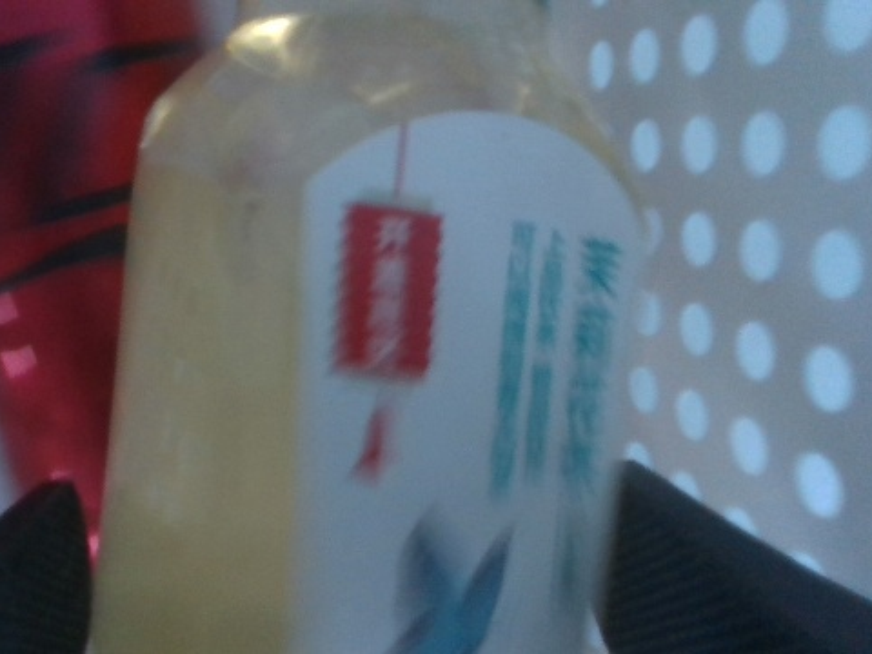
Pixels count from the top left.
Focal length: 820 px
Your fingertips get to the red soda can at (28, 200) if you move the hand 6.5 cm left, 3.4 cm up and 7.2 cm forward.
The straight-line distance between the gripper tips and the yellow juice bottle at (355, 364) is 4.2 cm.
